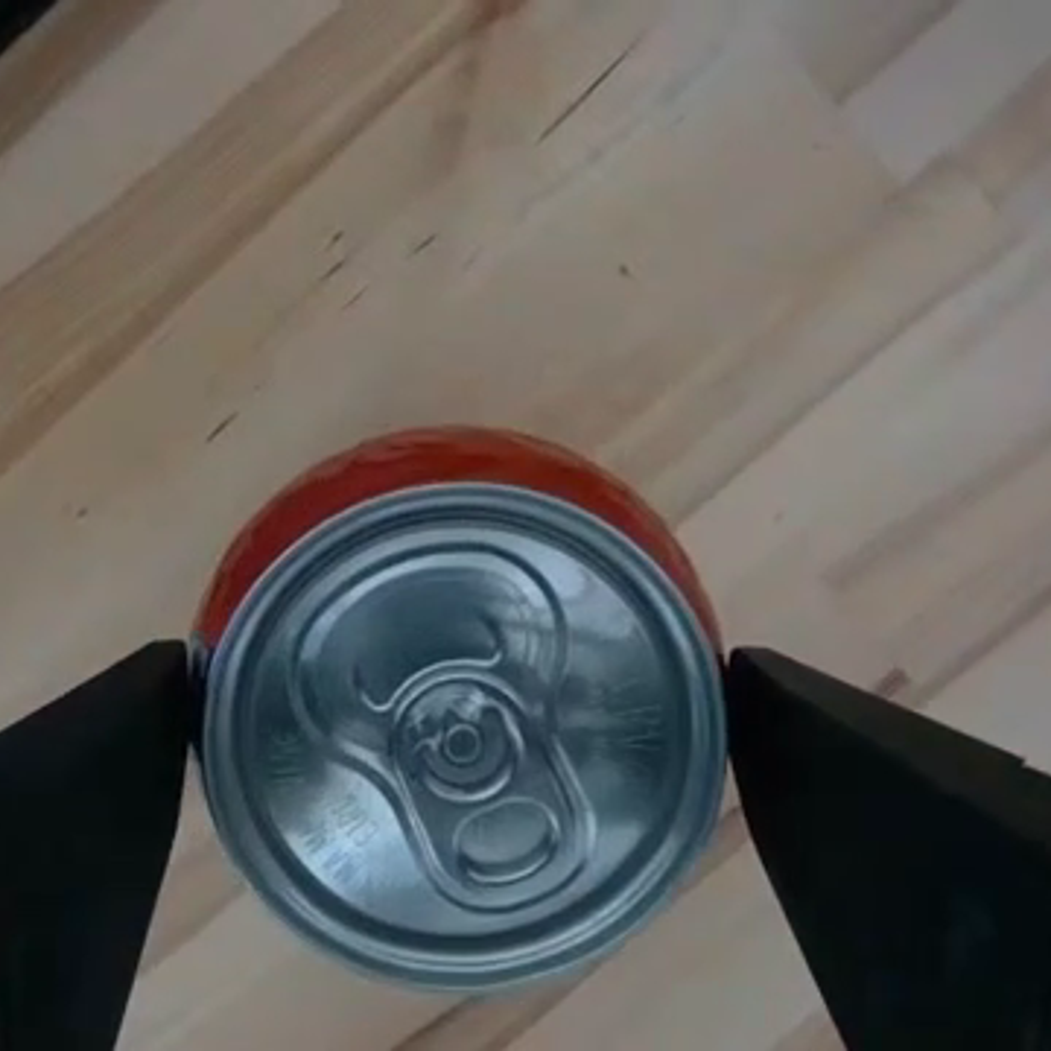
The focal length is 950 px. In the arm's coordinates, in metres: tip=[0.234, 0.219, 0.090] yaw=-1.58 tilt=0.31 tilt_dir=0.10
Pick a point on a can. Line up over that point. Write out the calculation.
Can: pixel (465, 757)
Where the gripper would land: (485, 700)
Offset right in the picture ~ -0.003 m
Offset up in the picture ~ -0.005 m
Picture right, in the arm's axes = (cos(yaw), sin(yaw)) = (cos(-1.58), sin(-1.58)) = (-0.009, -1.000)
Picture up, in the arm's axes = (-sin(yaw), cos(yaw)) = (1.000, -0.009)
Move = offset right * picture right + offset up * picture up = -0.003 * (-0.009, -1.000) + (-0.005) * (1.000, -0.009) = (-0.005, 0.003) m
New position = tip + move = (0.234, 0.219) + (-0.005, 0.003) = (0.229, 0.222) m
Distance to move = sqrt((-0.005)**2 + 0.003**2) = 0.006 m
Lined up before moving (within 0.02 m)? 0.006 < 0.02, so yes
